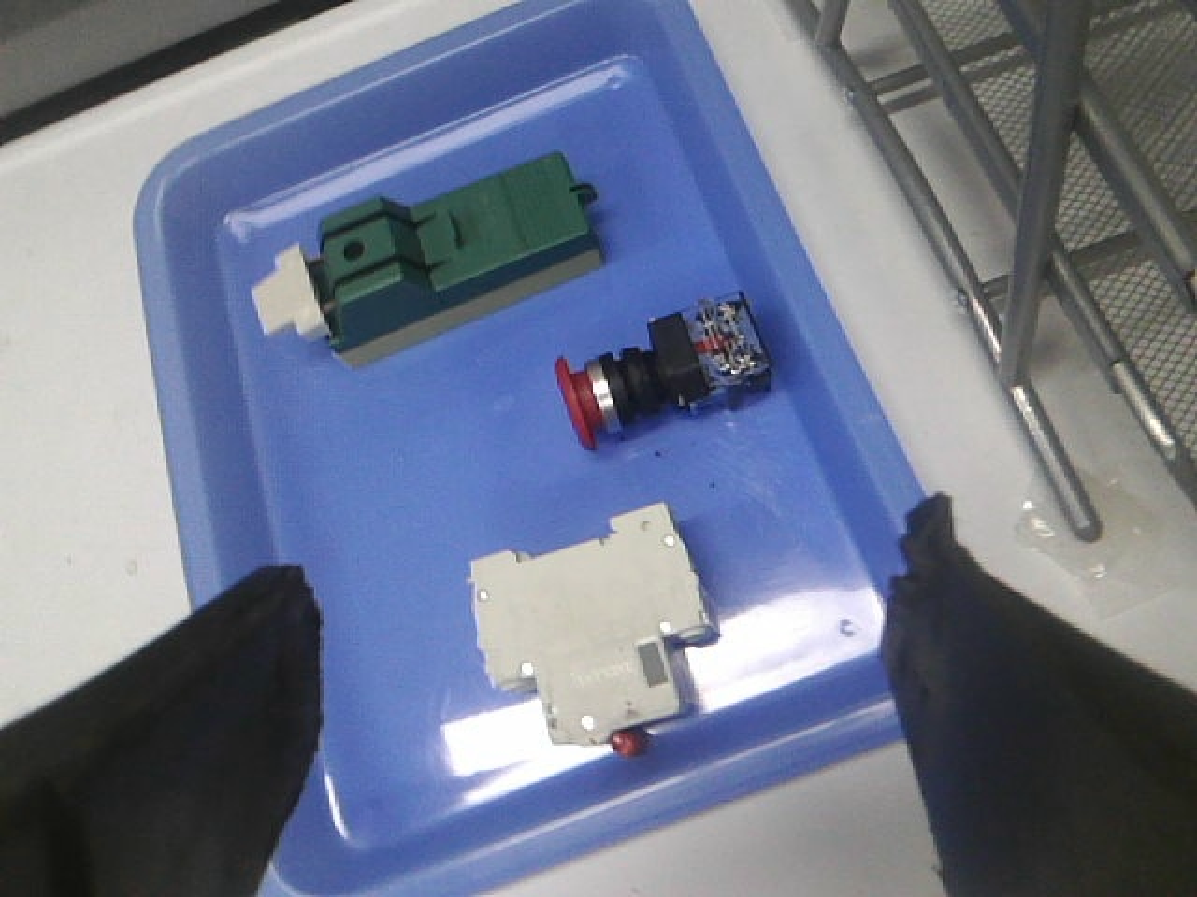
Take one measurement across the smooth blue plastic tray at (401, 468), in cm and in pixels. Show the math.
True span ~ 25.9 cm
Edge pixels: (186, 560), (837, 325)
Span in the image = sqrt((837 - 186)**2 + (560 - 325)**2) = 692 px
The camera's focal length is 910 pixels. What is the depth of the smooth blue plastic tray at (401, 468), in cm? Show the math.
Depth = focal length * true span / span in the image = 910 * 25.9 / 692 = 34.1 cm
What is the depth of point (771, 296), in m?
0.347
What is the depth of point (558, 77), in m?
0.421
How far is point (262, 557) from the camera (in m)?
0.366
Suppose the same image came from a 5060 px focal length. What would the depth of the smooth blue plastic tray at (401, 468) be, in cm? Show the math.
Depth = focal length * true span / span in the image = 5060 * 25.9 / 692 = 189.4 cm
